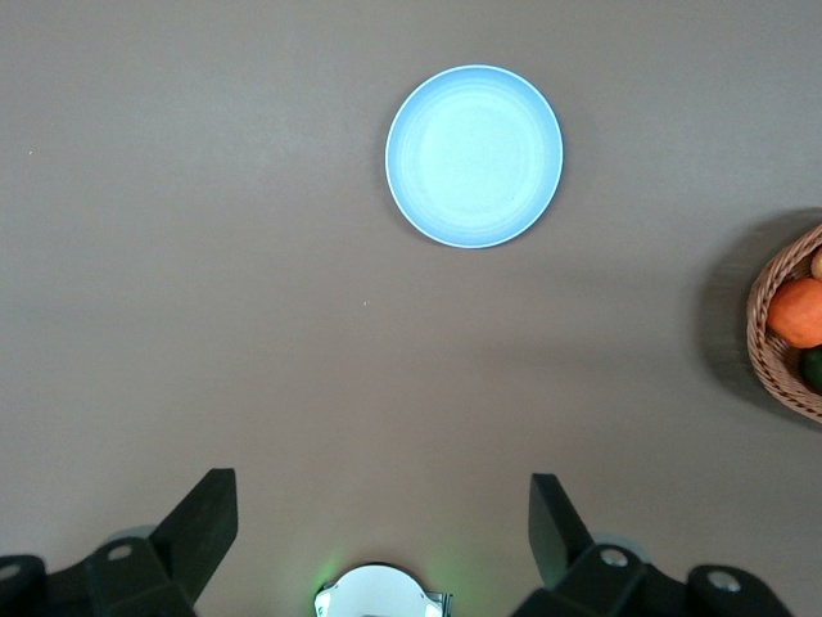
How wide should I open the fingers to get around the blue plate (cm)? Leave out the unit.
20.0
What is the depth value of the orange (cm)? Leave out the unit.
53.0
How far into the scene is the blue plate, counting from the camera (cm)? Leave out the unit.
57.4
